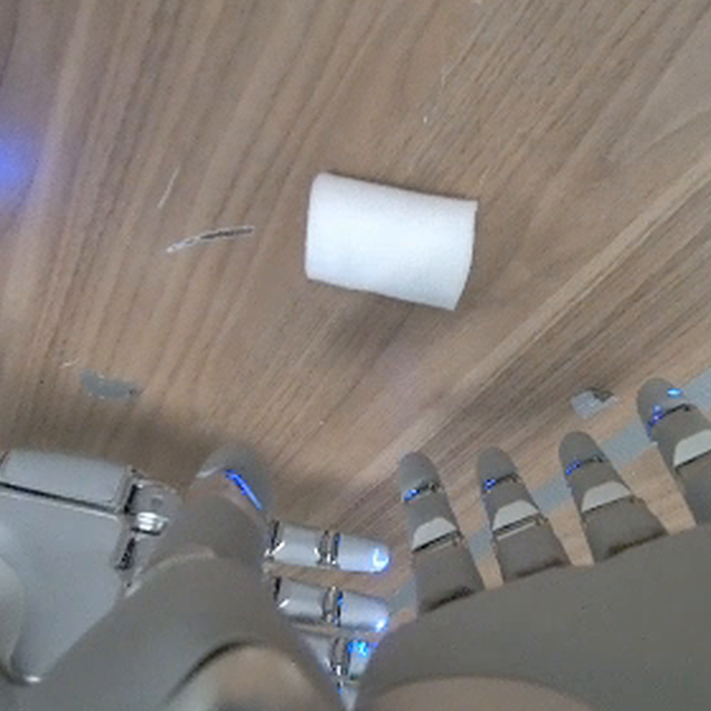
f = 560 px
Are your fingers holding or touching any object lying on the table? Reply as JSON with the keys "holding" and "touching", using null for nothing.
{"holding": null, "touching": null}
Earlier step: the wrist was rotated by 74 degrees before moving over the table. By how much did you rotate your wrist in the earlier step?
I rotated my wrist by 74 degrees.
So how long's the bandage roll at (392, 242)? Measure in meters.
0.054 m
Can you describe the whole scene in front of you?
A white, roughly cylindrical object lies on a wood-grain surface that has a few scuffs and worn patches. Below it, grey and silver robotic fingers with small blue lights reach in from the bottom of the view.
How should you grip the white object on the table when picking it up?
Gently, across its narrower sides
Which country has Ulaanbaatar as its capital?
Mongolia
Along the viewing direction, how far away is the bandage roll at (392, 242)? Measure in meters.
0.180 m
